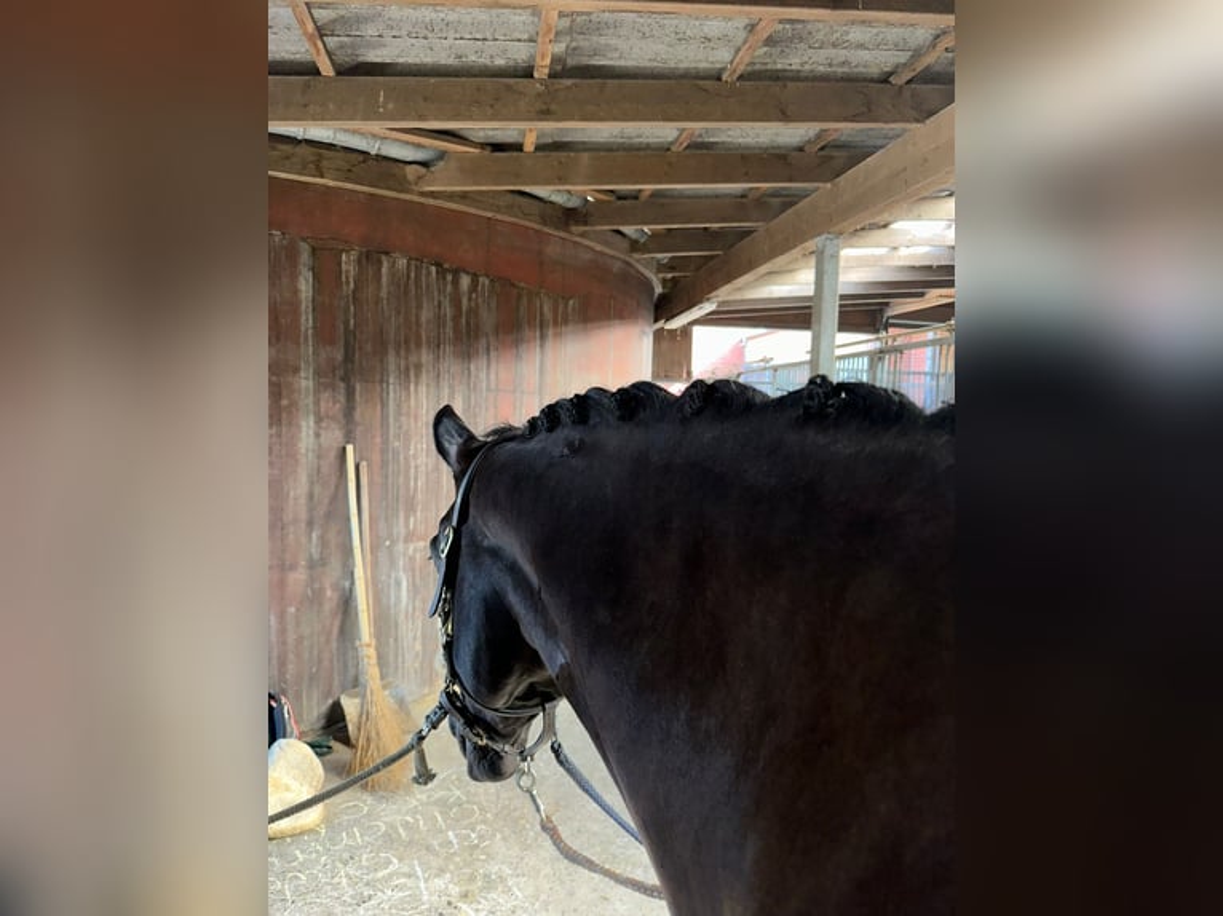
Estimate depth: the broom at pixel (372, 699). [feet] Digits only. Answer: 11.5
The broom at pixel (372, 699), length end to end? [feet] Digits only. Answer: 4.8
